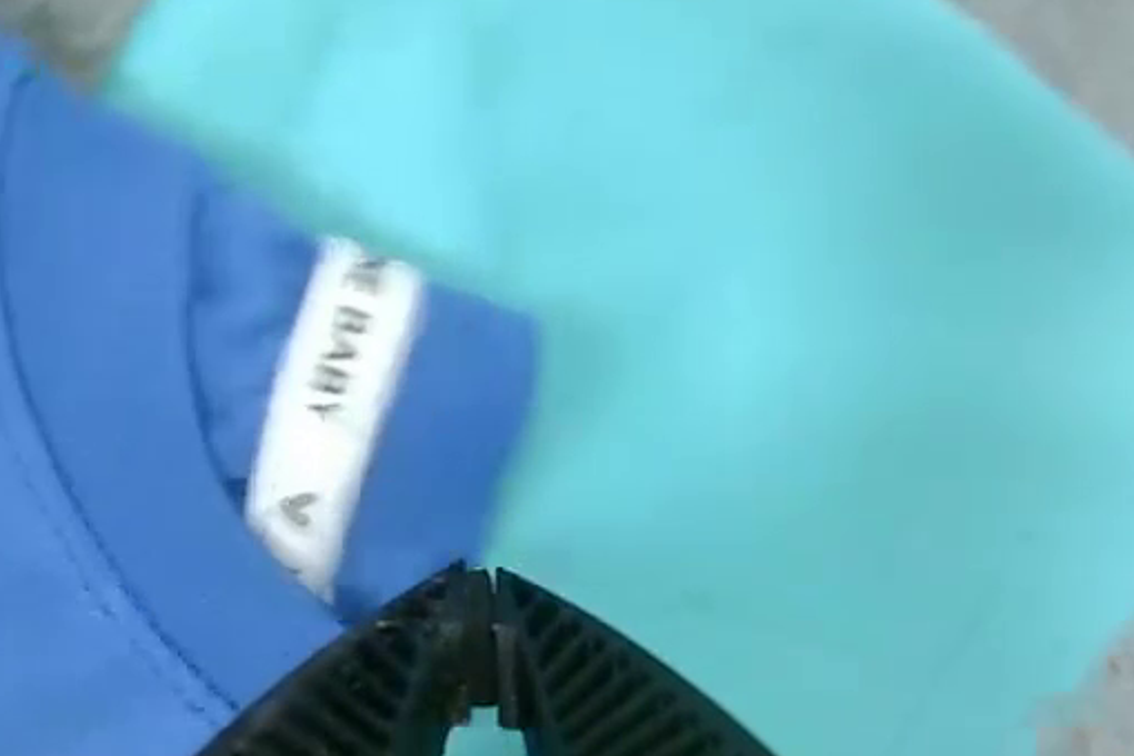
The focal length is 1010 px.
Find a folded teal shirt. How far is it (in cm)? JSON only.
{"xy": [794, 276], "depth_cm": 15.1}
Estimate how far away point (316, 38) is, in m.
0.130
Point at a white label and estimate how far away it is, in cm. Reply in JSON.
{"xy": [319, 423], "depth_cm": 12.7}
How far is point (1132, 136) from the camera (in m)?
0.187
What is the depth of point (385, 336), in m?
0.128
